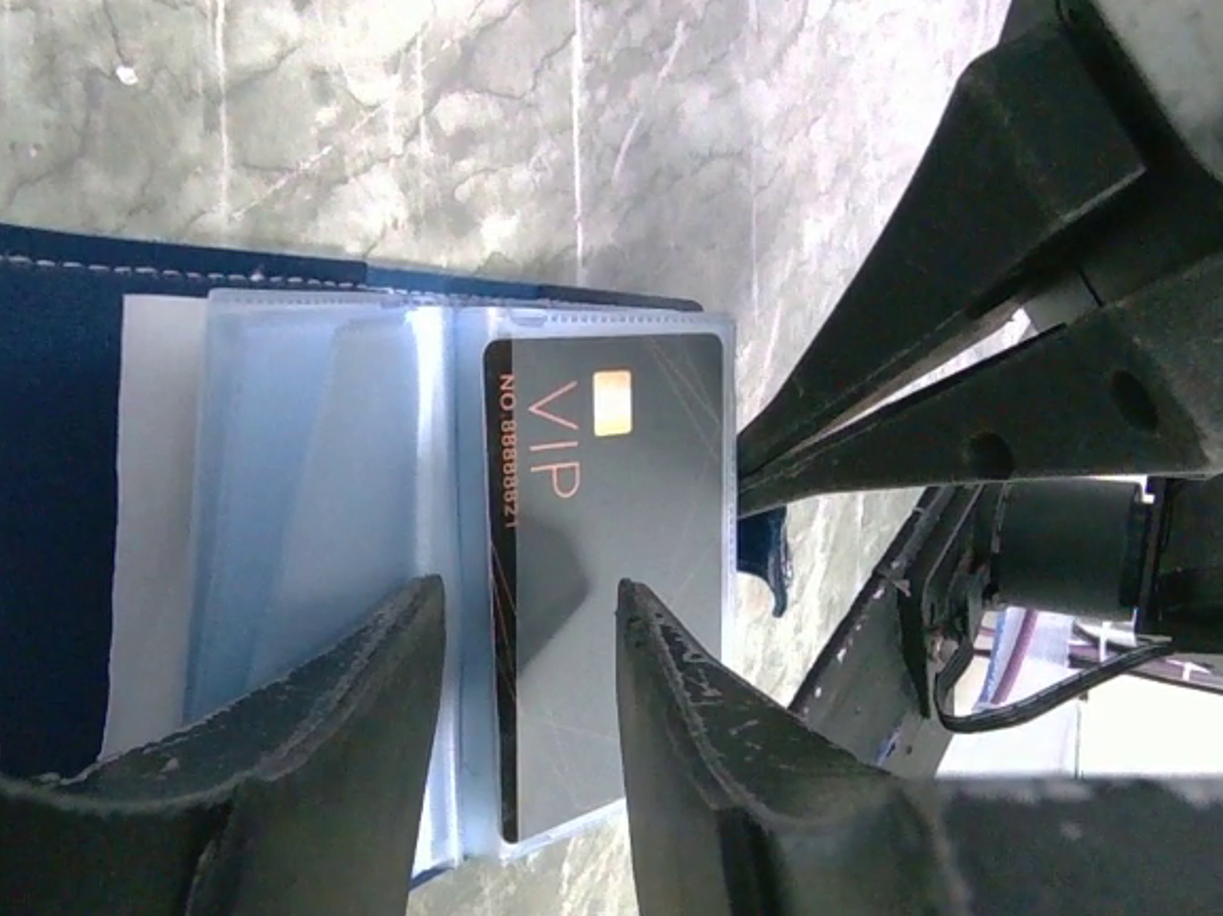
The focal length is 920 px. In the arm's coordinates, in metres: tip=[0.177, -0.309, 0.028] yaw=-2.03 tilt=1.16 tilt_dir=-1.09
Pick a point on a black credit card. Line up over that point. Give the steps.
Black credit card: pixel (610, 504)
Spot straight below the gripper: (520, 594)
Error right in the image ~ 0.019 m
Error up in the image ~ 0.014 m
Image right, in the arm's axes = (cos(yaw), sin(yaw)) = (cos(-2.03), sin(-2.03)) = (-0.443, -0.896)
Image up, in the arm's axes = (-sin(yaw), cos(yaw)) = (0.896, -0.443)
Move = error right * image right + error up * image up = 0.019 * (-0.443, -0.896) + 0.014 * (0.896, -0.443) = (0.004, -0.023) m
Target = tip + move = (0.177, -0.309) + (0.004, -0.023) = (0.181, -0.332) m
Distance to move = sqrt(0.004**2 + (-0.023)**2) = 0.023 m
Lined up already (within 0.02 m)? 0.023 >= 0.02, so no
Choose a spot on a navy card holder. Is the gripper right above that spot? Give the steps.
Navy card holder: pixel (17, 504)
Spot straight below the gripper: (520, 594)
Error right in the image ~ -0.070 m
Error up in the image ~ 0.017 m
Image right, in the arm's axes = (cos(yaw), sin(yaw)) = (cos(-2.03), sin(-2.03)) = (-0.443, -0.896)
Image up, in the arm's axes = (-sin(yaw), cos(yaw)) = (0.896, -0.443)
Move = error right * image right + error up * image up = -0.070 * (-0.443, -0.896) + 0.017 * (0.896, -0.443) = (0.046, 0.055) m
Target = tip + move = (0.177, -0.309) + (0.046, 0.055) = (0.223, -0.254) m
Distance to move = sqrt(0.046**2 + 0.055**2) = 0.072 m
Lined up (within 0.02 m)? 0.072 >= 0.02, so no
